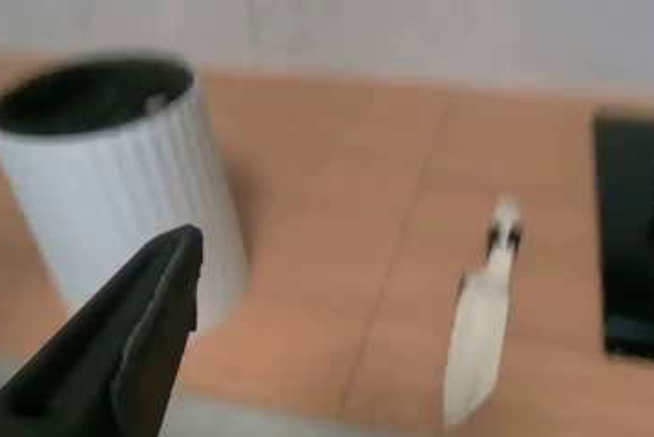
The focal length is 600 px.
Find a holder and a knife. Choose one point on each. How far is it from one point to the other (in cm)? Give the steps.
Holder: at (119, 172), depth ~ 38.4 cm
Knife: at (479, 319), depth ~ 49.7 cm
Difference across the image ~ 27.1 cm
Depth difference = 49.7 - 38.4 = 11.3 cm
Distance = sqrt(difference across the image**2 + depth difference**2) = sqrt(27.1**2 + 11.3**2) = 29.4 cm
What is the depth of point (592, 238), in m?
0.595
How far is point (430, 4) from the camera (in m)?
0.823
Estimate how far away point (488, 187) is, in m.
0.668
